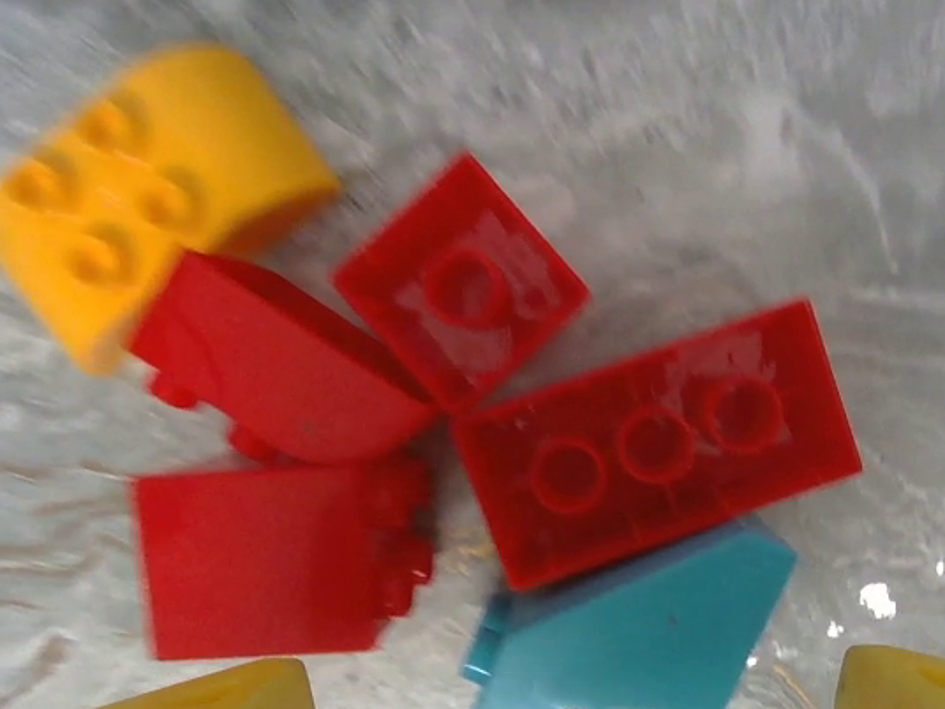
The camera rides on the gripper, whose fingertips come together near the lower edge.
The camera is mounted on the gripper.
Hey, is the blue lego at x=609, y=671 within 0.9 centimeters of your fingertips right now? True or false?
Answer: False.
How far do I need to slide sideways to line up with the yellow-orange lego at x=189, y=157 in cm?
Answer: left by 6.6
Teleop check — nudging the hand 3.1 centimeters forward, would it still be short of the yellow-orange lego at x=189, y=157? True or false?
Answer: True.
